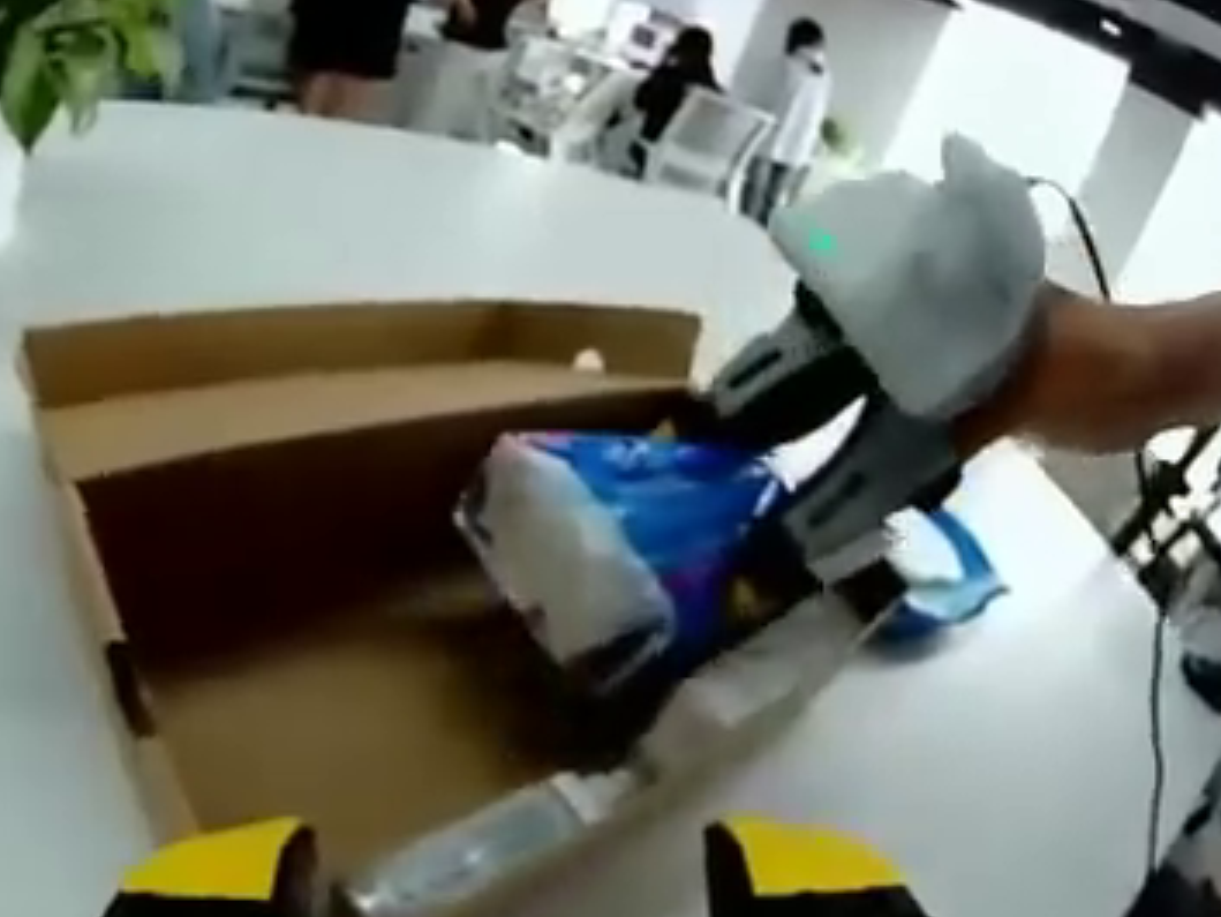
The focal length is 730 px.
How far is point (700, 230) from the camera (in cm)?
102.6
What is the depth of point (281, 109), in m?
2.65
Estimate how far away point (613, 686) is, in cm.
24.9
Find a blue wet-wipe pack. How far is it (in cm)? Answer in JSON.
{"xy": [610, 531], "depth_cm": 23.5}
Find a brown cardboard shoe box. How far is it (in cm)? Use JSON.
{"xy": [309, 652], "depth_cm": 27.2}
